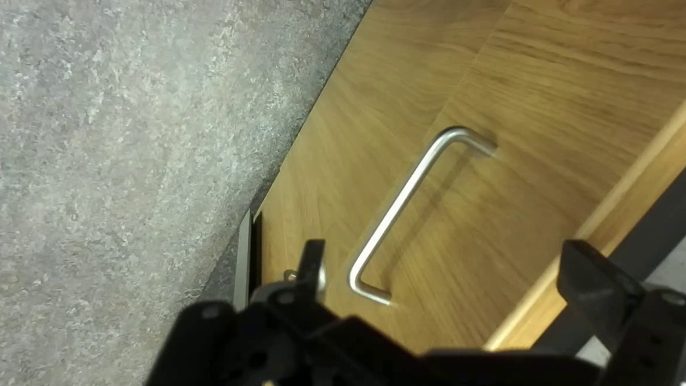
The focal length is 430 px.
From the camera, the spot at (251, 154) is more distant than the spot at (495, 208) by 0.784 metres.
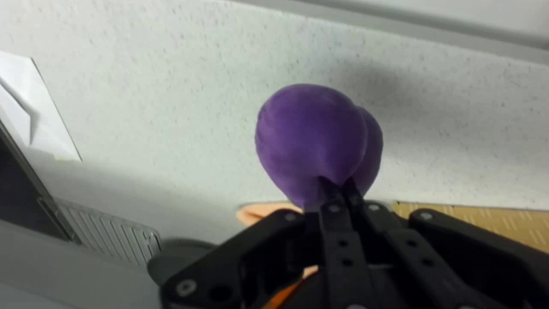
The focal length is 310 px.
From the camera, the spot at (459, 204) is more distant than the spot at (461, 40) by 0.085 metres.
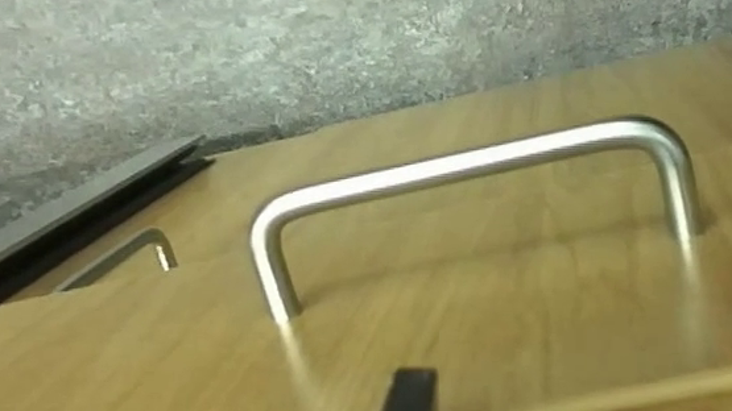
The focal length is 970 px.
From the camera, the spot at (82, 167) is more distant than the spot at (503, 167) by 0.864 metres.
